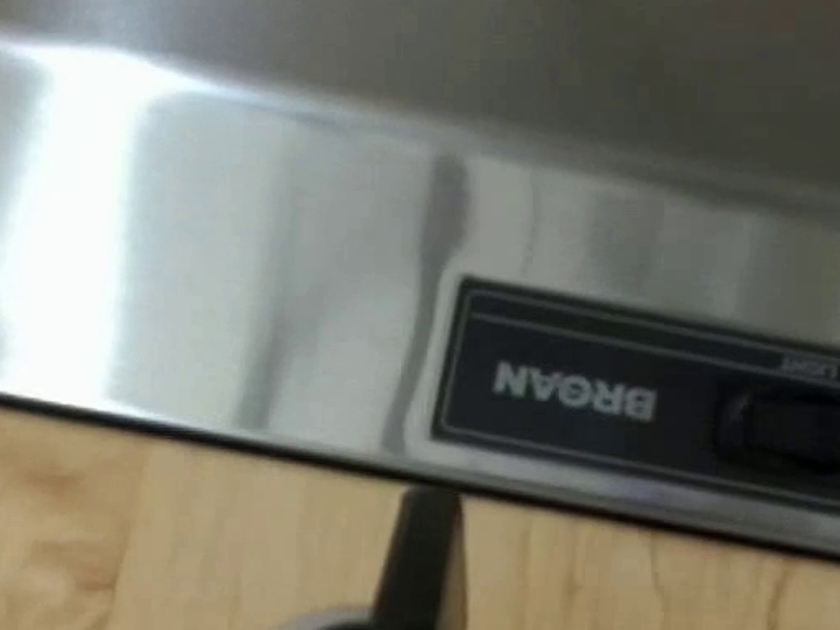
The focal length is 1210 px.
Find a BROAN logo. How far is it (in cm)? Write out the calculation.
Location: (533, 384)
Endpoints: (496, 376), (654, 406)
Span in pixels = √((654 - 496)² + (406 - 376)²) = 161 px
Real span ≈ 2.9 cm
Depth = focal length × real span / span in pixels = 1210 × 2.9 / 161 = 21.8 cm
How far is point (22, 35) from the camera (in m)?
0.22
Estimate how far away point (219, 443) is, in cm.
21.5
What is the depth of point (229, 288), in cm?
21.6
